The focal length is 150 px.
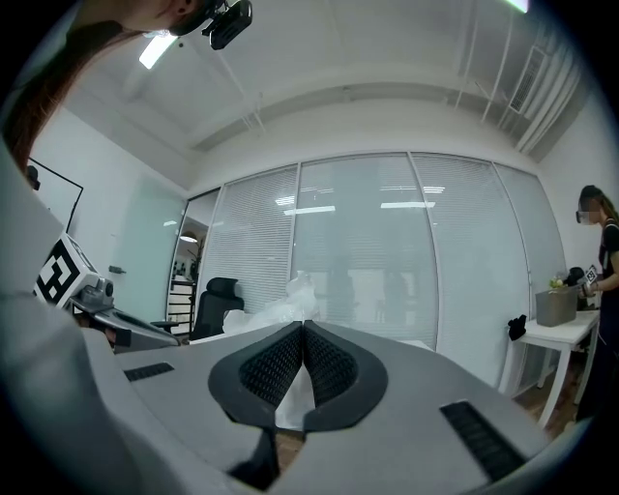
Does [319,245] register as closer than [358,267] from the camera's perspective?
No

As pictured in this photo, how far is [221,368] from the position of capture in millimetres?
43

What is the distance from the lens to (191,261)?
5.649 ft

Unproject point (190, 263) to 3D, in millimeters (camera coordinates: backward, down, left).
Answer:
(-1722, 241, 1693)

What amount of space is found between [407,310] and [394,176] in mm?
1039

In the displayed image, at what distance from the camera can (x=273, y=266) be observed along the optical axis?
45.50 inches

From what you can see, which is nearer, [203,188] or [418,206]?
[418,206]

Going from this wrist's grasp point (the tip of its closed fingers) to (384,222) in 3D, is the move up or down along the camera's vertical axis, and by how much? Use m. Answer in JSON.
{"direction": "up", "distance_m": 0.225}

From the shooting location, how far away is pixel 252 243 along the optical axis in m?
1.269

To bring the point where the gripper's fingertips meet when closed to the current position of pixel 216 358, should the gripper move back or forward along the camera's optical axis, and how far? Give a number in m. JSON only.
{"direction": "back", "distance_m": 0.058}

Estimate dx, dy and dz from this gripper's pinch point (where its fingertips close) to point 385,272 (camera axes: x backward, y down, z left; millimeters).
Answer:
(-803, 120, -513)

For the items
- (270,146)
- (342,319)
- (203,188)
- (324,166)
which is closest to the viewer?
(342,319)

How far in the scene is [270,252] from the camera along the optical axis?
1193 mm

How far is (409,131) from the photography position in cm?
111.2

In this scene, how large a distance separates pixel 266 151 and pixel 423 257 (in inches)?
75.05

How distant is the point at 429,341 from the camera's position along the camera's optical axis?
2.273 ft

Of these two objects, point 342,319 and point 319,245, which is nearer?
point 342,319

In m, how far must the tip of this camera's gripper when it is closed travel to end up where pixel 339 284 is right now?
0.924

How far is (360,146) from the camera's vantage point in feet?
3.956

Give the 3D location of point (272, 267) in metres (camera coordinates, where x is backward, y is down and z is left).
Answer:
(-1.154, 0.169, 0.304)

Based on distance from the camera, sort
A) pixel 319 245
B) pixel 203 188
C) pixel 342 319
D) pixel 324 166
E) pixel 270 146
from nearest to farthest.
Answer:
pixel 342 319 → pixel 319 245 → pixel 324 166 → pixel 270 146 → pixel 203 188

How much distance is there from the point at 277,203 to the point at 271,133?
1.158 meters

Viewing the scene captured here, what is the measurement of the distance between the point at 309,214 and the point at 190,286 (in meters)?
1.972

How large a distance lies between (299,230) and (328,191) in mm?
414

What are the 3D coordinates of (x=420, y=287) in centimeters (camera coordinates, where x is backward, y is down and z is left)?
(-81.1, 27.2, -72.6)

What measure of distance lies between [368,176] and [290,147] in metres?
0.935

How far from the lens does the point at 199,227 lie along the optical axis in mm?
1720
